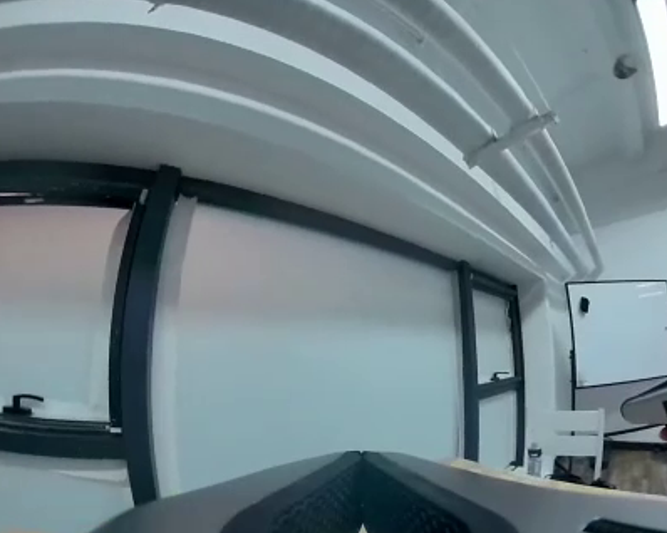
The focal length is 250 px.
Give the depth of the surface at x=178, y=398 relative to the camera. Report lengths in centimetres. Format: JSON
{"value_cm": 68.5}
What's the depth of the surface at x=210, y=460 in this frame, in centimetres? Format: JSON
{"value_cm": 64.8}
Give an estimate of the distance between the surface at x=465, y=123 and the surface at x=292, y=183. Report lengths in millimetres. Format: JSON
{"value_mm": 672}
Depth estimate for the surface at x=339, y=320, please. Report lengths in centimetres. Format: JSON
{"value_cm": 105.5}
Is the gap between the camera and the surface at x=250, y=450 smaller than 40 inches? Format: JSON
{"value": true}
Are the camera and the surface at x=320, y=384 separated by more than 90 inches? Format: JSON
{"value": false}
